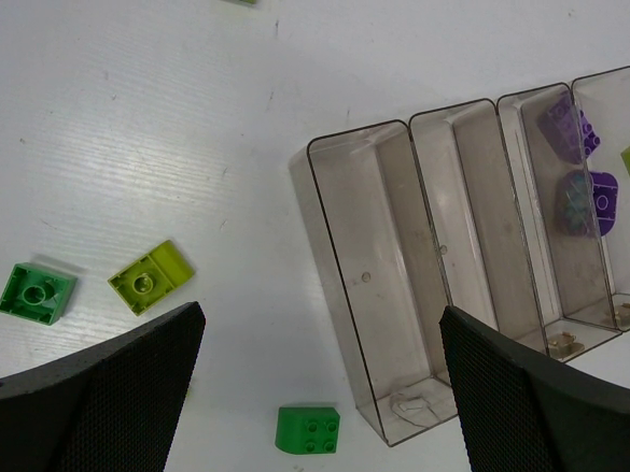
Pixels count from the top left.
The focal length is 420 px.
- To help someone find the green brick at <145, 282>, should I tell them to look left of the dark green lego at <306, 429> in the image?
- yes
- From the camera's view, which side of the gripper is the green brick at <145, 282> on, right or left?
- left
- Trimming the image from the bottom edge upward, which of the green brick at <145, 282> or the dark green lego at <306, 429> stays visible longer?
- the green brick
